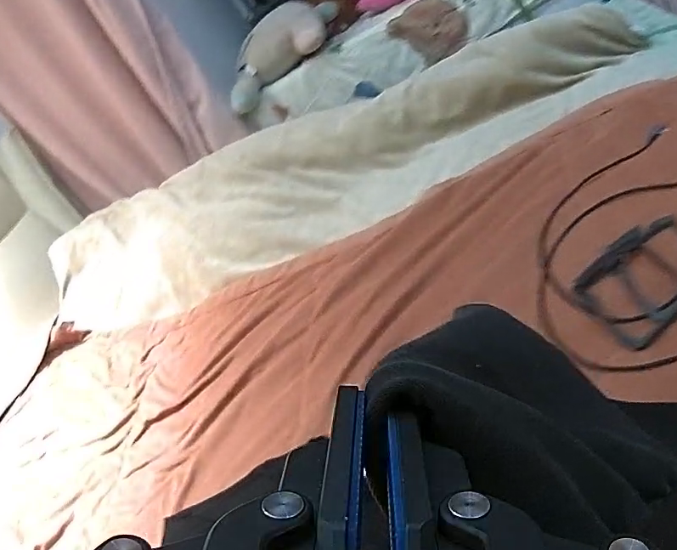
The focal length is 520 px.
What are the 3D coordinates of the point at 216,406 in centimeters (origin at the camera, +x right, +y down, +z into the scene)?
(-16.4, 17.5, 68.9)

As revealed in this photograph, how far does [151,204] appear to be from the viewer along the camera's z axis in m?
1.16

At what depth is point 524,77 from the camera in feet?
2.71

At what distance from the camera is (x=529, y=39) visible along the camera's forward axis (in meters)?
0.82

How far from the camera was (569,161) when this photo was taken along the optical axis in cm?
60.0

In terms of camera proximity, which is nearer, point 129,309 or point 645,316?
point 645,316

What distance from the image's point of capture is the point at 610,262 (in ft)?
1.51

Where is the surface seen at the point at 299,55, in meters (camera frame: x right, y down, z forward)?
(-0.114, -0.602, 1.390)

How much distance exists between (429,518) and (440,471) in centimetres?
1.7

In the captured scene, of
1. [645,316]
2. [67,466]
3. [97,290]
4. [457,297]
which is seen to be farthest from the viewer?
[97,290]

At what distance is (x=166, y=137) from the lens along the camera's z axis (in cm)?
142.0

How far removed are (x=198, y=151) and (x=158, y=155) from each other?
0.12 meters

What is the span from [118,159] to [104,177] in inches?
3.43

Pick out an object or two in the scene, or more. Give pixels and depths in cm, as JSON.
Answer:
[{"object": "beige blanket", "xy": [346, 155], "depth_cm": 98.1}]

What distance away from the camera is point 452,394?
11.1cm

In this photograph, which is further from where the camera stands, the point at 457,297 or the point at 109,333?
the point at 109,333

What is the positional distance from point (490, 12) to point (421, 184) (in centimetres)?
67.6

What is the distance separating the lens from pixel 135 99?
1.35 meters
